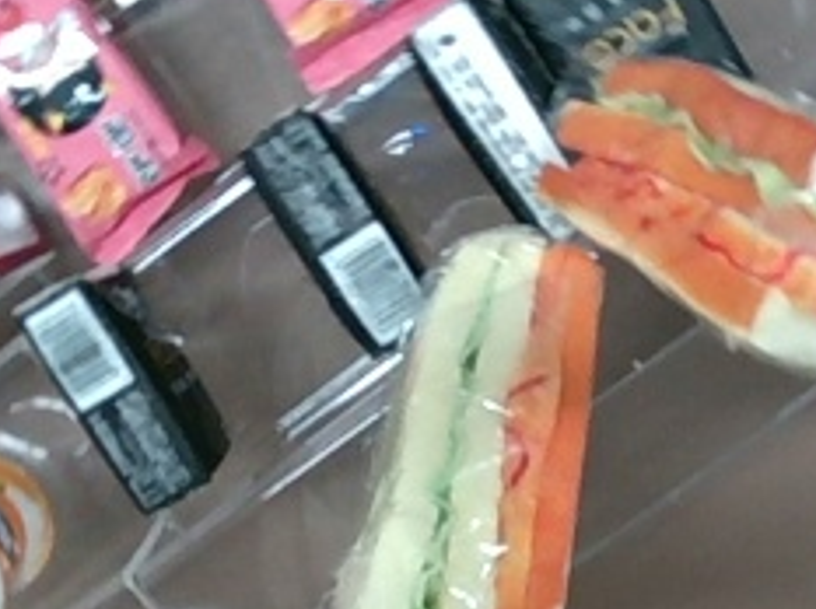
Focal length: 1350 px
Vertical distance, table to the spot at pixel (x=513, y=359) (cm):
19.0
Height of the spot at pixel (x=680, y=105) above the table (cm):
20.1
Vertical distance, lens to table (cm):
54.1
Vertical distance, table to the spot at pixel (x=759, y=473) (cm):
0.0
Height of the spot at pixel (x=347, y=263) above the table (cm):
14.5
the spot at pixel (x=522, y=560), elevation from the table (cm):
22.7
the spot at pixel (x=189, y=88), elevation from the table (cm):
0.0
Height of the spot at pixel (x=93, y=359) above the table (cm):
14.6
